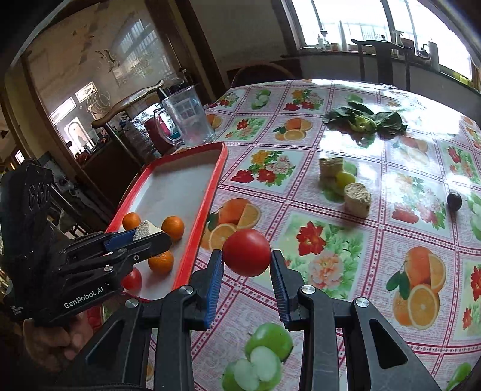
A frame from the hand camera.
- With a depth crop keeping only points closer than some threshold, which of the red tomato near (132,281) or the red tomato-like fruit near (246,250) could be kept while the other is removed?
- the red tomato-like fruit
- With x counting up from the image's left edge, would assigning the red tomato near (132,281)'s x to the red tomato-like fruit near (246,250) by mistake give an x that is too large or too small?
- too small
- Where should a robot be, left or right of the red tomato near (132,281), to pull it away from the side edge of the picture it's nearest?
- right
